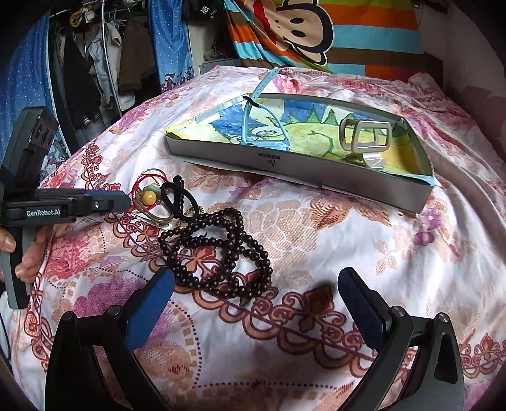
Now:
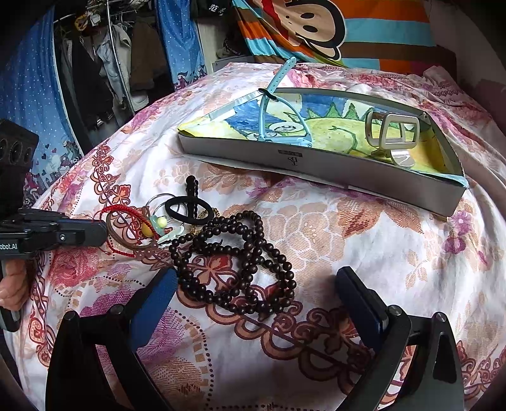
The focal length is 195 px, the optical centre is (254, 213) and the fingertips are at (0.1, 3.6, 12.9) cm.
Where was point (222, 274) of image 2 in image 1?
[207, 262]
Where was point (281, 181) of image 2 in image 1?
[261, 181]
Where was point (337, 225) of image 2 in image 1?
[310, 220]
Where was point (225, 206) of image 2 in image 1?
[209, 204]
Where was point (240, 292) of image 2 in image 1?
[224, 279]
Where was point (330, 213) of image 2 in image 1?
[303, 210]
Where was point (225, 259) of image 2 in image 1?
[210, 249]
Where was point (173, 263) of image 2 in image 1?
[162, 254]
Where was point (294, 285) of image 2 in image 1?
[270, 271]
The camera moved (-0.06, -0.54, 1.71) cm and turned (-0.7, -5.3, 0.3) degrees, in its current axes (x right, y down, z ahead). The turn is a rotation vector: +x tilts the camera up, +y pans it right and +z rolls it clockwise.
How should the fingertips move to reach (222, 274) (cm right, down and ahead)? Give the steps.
In image 1: (207, 262)
Lens distortion: small
Without the rotation = (207, 262) rotated by (0.7, 5.3, -0.3) degrees = (226, 259)
Parallax in y = 259 - 274 = -15 px
Pixels from centre = 259 - 213 = 46 px
Depth = (focal length × move down - pixels from centre × move ahead) / parallax = (195 × (-0.54) - 46 × 1.71) / (-15) = (-105.3 - 78.66) / (-15) = -183.96 / (-15) = 12.3 cm
Right of the camera ≈ -2.1 cm
Down from the camera ≈ 4.0 cm
Offset = (right, down, depth) - fingertips = (-2.1, 4.0, 12.3) - (0.1, 3.6, 12.9) = (-2.2, 0.4, -0.6) cm
If I closed now, would that point be between the fingertips? maybe
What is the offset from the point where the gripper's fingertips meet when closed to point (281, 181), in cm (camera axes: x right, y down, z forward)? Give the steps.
In image 1: (261, 181)
Lens distortion: small
Without the rotation = (261, 181) rotated by (0.7, 5.3, -0.3) degrees = (279, 178)
Parallax in y = 178 - 181 = -3 px, too small to triangulate
Depth ≈ 18.8 cm
Right of the camera = (x - centre x) × depth / focal length = (281 - 254) × 18.8 / 195 = 2.6 cm
Down from the camera = (y - centre y) × depth / focal length = (181 - 213) × 18.8 / 195 = -3.1 cm
Offset = (right, down, depth) - fingertips = (2.6, -3.1, 18.8) - (0.1, 3.6, 12.9) = (2.5, -6.7, 5.9) cm
If I closed now, would that point be between the fingertips? no
